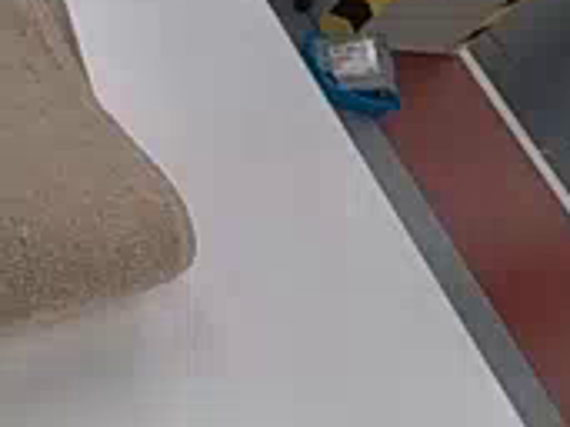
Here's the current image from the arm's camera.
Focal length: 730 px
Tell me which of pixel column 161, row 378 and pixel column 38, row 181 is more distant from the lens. pixel column 161, row 378
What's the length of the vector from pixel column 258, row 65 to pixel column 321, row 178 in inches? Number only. 3.7
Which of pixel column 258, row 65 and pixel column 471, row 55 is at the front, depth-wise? pixel column 258, row 65
